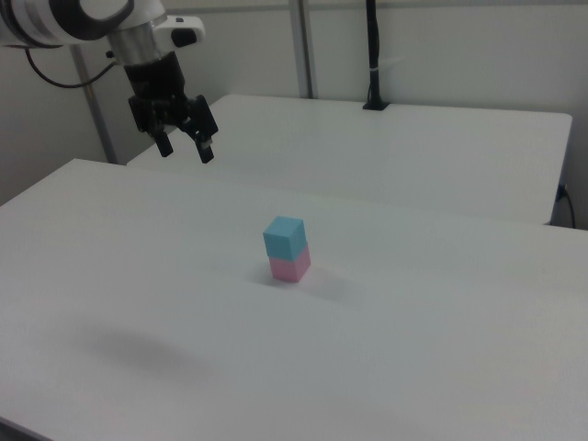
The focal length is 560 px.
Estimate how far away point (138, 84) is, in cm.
78.3
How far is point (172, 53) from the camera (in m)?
0.803
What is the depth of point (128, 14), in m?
0.707
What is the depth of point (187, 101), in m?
0.797
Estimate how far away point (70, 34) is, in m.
0.654
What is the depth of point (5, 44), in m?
0.704
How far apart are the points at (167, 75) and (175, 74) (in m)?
0.015
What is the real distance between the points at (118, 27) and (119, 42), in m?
0.021
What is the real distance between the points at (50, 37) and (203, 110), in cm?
21.9
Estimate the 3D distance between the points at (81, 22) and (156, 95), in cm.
15.9
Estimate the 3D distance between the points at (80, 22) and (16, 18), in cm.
8.8
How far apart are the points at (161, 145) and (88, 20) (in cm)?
27.0
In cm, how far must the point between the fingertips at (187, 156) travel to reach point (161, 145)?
4.9
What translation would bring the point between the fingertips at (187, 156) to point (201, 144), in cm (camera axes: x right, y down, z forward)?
3.0, -1.2, -5.0
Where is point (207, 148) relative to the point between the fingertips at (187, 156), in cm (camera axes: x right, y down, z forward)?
3.8, -0.7, -4.7
